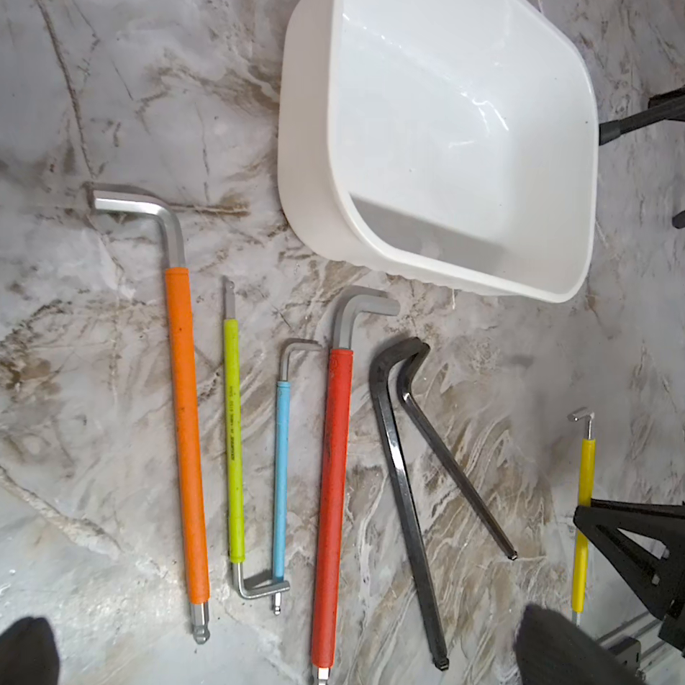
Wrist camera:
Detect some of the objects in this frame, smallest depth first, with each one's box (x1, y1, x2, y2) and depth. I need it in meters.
- orange hex key: [89, 187, 209, 644]; 0.231 m
- lime green hex key: [223, 278, 290, 600]; 0.271 m

